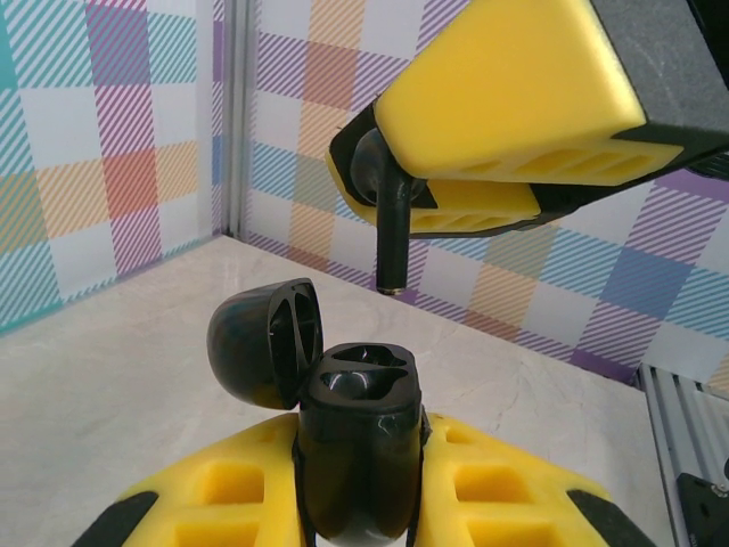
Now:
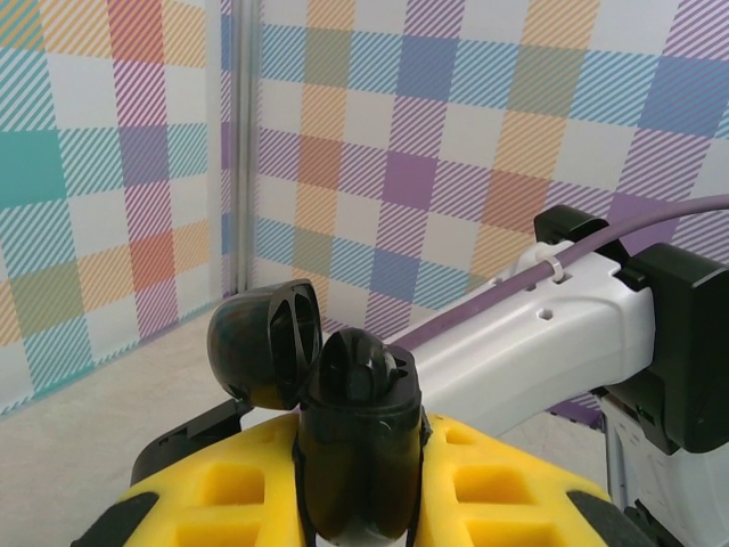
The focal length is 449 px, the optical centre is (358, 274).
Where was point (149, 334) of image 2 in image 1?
[128, 270]
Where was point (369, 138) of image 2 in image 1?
[391, 46]
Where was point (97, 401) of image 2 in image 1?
[65, 343]
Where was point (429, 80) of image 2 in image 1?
out of view
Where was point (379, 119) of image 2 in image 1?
[405, 21]
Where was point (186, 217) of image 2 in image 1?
[171, 134]
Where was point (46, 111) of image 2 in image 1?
out of view
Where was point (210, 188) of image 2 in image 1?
[199, 102]
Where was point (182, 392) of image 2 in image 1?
[168, 335]
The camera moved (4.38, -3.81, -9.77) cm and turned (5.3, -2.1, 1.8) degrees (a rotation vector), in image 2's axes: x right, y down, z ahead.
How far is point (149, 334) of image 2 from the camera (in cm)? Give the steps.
Same point in image 1: (128, 270)
Lens distortion: small
With the camera's turn undone = (128, 270) rotated by (-5.3, 2.1, -1.8) degrees = (148, 318)
Shift in y = 318 − 334 = -16 px
Pixels from centre = 318 − 274 = 44 px
Depth = (focal length × move down − pixels from centre × move ahead) / shift = (449 × (-3.81) − 44 × (-9.77)) / (-16) = (-1710.69 − (-429.88)) / (-16) = -1280.81 / (-16) = 80.1 cm
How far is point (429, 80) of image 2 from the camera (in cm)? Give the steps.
Same point in image 1: out of view, so can't triangulate
Depth ≈ 69.4 cm
